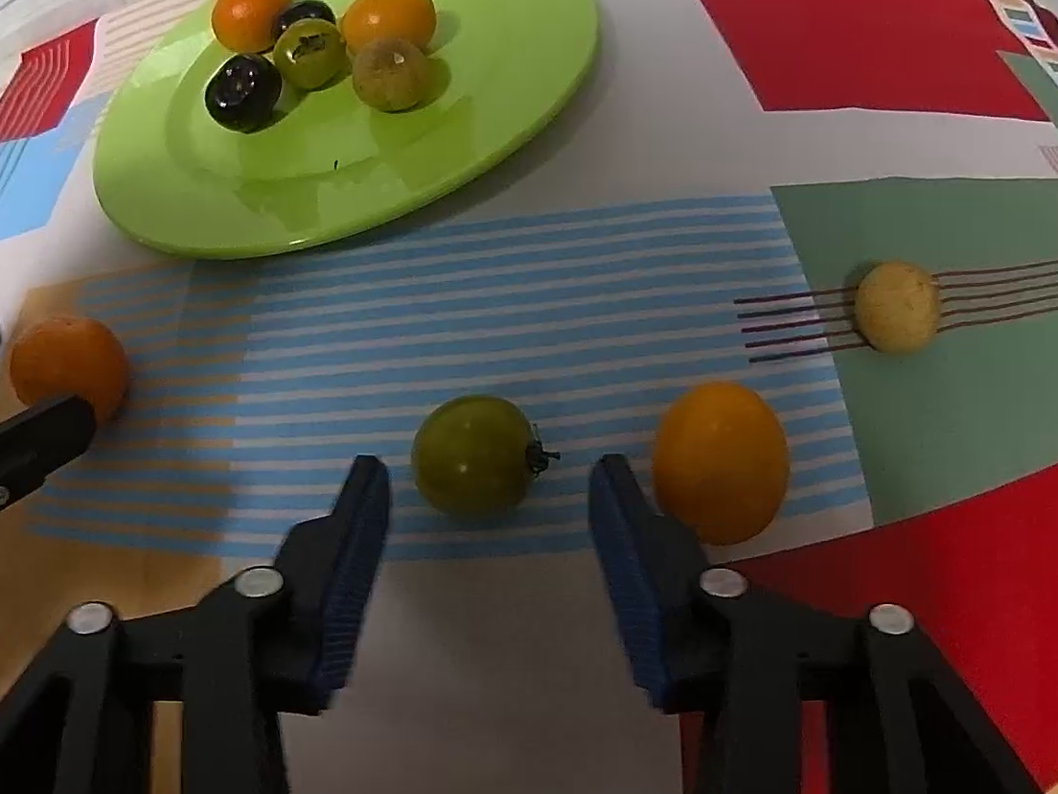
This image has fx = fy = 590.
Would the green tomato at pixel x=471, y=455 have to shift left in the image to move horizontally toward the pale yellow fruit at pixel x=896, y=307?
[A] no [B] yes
[A]
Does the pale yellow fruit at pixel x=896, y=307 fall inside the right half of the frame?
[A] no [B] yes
[B]
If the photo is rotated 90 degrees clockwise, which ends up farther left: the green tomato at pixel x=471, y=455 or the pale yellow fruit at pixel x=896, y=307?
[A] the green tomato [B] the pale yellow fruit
[A]
